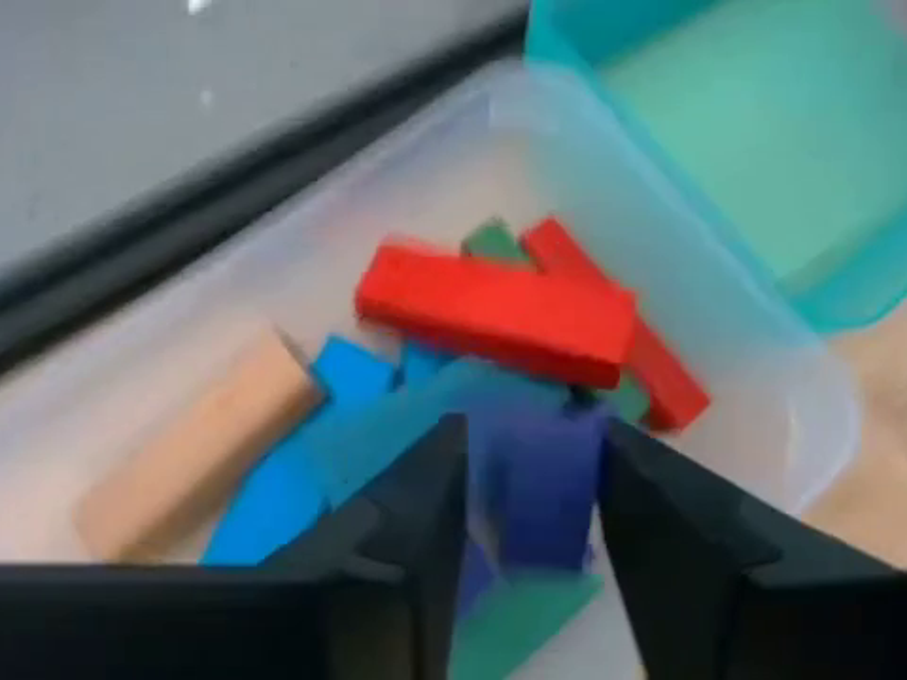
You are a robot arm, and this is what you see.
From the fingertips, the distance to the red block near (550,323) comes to 5.6 cm.
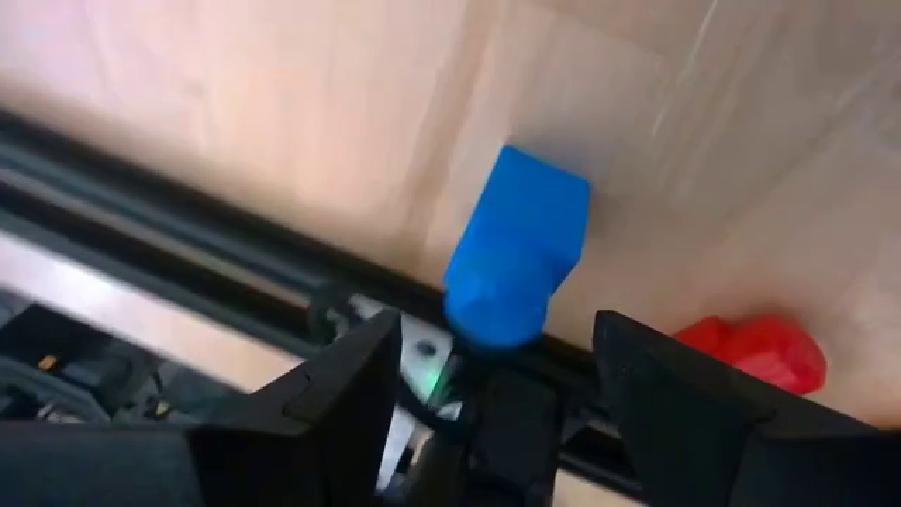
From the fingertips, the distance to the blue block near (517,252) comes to 2.1 cm.
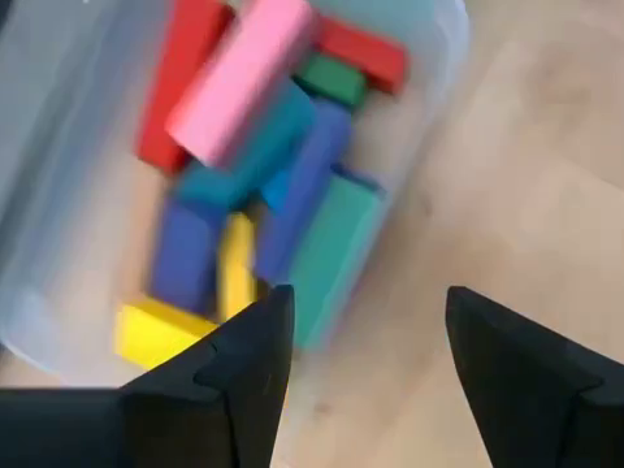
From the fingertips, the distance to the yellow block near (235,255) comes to 8.4 cm.
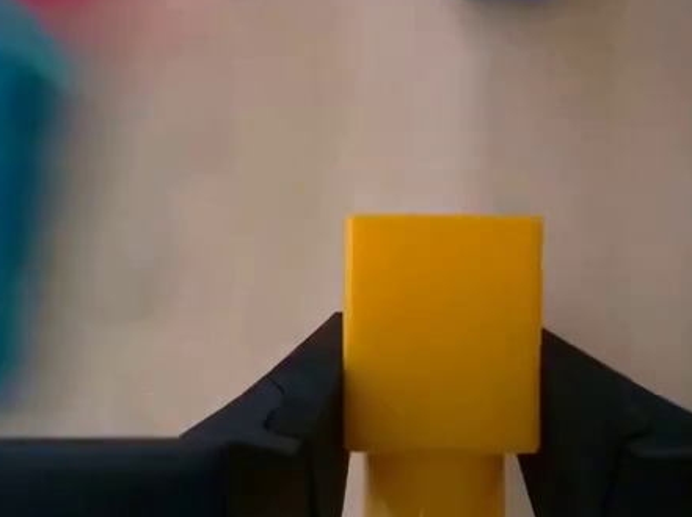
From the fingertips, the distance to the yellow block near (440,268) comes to 3.6 cm.
